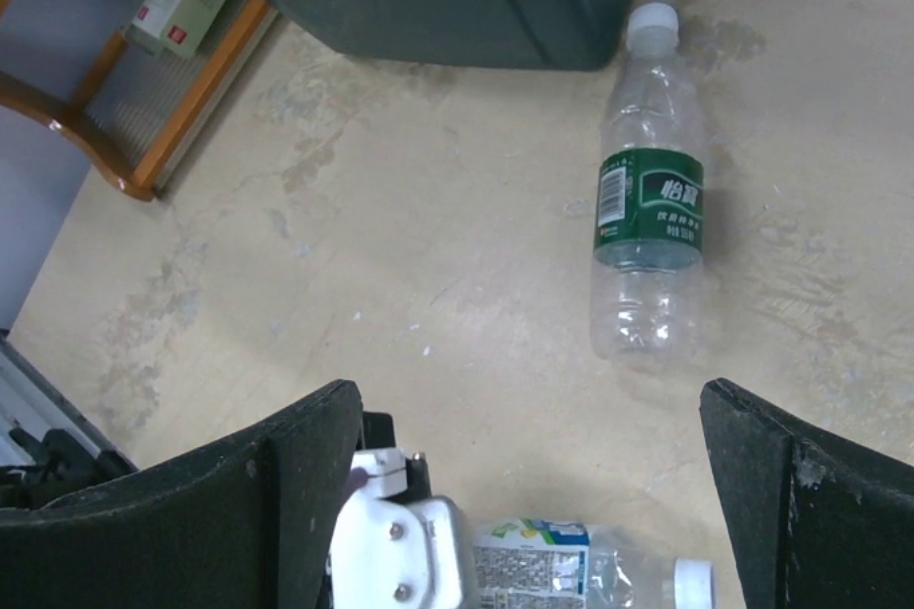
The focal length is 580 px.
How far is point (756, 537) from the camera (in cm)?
11.3
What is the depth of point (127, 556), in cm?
6.5
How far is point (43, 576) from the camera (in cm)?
5.4
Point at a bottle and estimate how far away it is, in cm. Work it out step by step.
Pixel: (648, 307)
Endpoints: (599, 183), (703, 186)
Size in the image = √((703 − 599)² + (186 − 183)²) = 104 px
True size ≈ 6.0 cm
Distance = focal length × true size ÷ size in the image = 580 × 6.0 ÷ 104 = 33.5 cm
